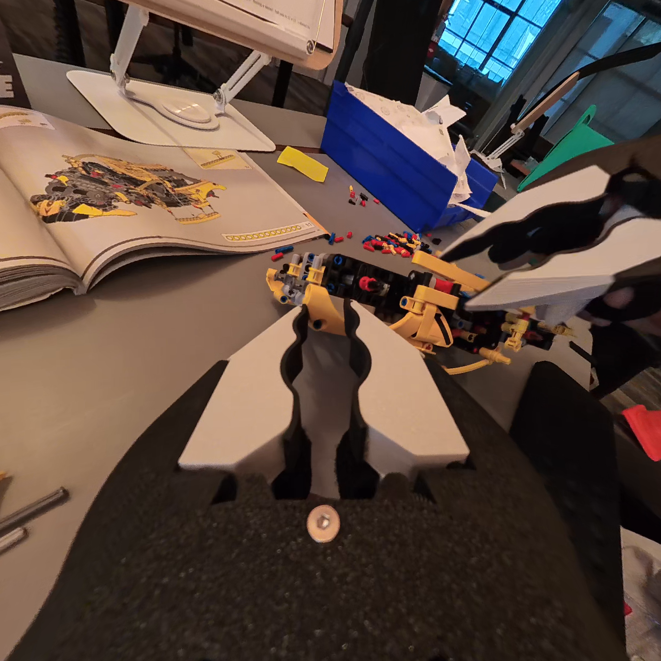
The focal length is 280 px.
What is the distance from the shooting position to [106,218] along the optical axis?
194 millimetres

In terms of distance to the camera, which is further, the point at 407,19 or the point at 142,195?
the point at 407,19

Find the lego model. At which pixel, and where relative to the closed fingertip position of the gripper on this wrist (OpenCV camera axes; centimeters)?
(376, 285), offset (2.6, -1.1, 0.5)

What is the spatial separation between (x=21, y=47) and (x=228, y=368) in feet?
8.974

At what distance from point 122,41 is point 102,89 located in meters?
0.076

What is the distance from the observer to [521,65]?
196.48 inches

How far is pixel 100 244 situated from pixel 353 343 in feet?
0.611

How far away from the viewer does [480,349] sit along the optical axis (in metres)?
0.205

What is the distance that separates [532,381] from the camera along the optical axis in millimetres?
325

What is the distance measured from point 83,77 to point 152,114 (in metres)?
0.087

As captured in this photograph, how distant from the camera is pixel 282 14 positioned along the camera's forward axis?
12.38 inches

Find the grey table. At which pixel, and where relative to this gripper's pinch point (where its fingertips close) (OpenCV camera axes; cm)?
[107,350], offset (-13.9, 2.7, 2.1)

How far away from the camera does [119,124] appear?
1.044ft

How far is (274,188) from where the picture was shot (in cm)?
37.6

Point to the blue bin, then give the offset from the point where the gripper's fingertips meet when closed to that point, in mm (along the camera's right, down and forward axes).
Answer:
(386, 168), offset (93, -255, 308)

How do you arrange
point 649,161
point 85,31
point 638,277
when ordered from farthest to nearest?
point 85,31 > point 649,161 > point 638,277

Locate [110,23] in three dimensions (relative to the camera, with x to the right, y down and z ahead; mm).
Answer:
(-1036, -1442, 1305)

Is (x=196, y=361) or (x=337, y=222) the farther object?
(x=337, y=222)

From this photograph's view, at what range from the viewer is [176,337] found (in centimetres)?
19.6

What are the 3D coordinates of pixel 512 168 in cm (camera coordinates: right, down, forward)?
(152.4, -135.5, 231.9)
